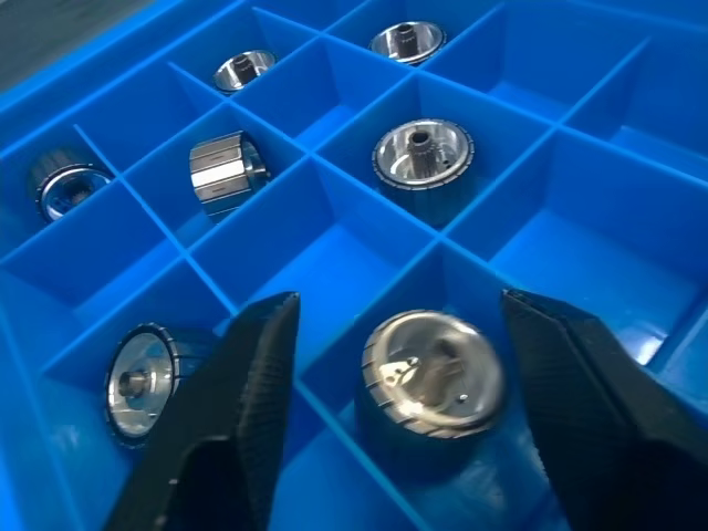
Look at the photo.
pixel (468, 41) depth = 16.5cm
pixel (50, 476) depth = 9.1cm
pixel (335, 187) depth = 14.5cm
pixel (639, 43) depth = 13.7cm
